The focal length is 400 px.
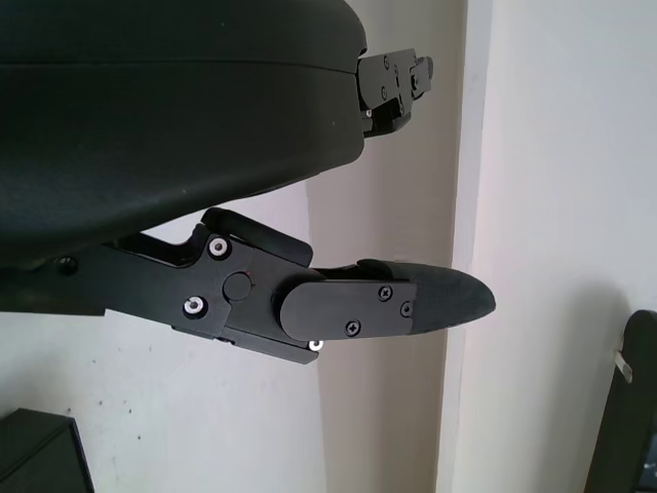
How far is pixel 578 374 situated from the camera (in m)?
0.52

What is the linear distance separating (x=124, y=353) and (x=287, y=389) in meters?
0.30

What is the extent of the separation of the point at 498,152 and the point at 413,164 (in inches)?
3.84

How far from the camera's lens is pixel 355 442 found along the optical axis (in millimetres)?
674

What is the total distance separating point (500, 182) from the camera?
46.8 centimetres

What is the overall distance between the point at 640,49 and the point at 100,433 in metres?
0.57

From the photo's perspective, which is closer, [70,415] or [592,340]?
[70,415]

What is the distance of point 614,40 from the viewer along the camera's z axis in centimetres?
40.4

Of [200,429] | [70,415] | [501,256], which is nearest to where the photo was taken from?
[70,415]

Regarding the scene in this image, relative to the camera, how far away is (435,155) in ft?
1.58

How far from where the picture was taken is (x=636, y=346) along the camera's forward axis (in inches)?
18.08

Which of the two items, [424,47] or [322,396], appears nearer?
[424,47]

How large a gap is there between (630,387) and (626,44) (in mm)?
378

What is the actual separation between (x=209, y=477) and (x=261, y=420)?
0.332ft

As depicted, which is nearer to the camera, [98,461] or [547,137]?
[98,461]

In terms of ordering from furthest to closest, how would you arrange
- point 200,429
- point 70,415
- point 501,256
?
1. point 501,256
2. point 200,429
3. point 70,415

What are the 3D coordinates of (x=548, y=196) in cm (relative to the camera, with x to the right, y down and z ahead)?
(25.4, -5.3, 46.1)

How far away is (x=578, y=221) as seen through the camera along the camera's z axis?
462mm

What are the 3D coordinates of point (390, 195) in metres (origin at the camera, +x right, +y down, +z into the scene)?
(0.080, -0.060, 0.515)

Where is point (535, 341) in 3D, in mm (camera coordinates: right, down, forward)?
(270, 128, 520)

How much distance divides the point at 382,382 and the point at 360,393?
0.04m

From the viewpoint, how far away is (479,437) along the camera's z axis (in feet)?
1.93

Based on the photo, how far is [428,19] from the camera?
43.7cm
